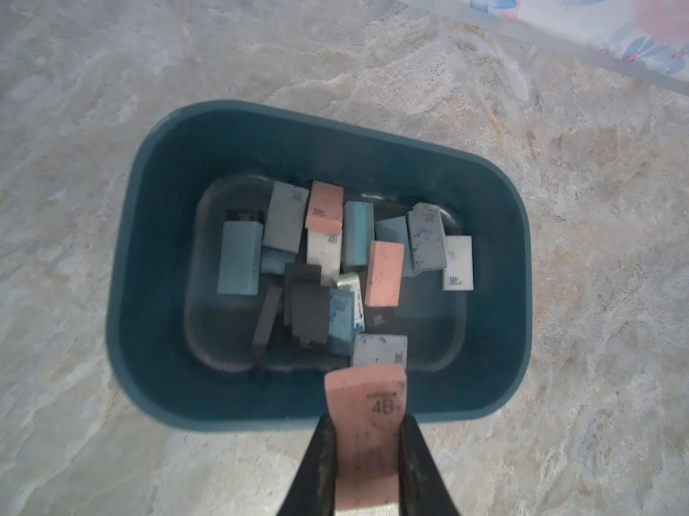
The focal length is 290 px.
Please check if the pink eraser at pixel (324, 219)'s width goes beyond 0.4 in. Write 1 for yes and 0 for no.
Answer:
1
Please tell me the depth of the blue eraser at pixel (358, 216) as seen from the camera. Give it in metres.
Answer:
0.213 m
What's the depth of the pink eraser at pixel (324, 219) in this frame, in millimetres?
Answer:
198 mm
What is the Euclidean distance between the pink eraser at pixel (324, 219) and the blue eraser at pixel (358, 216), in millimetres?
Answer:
28 mm
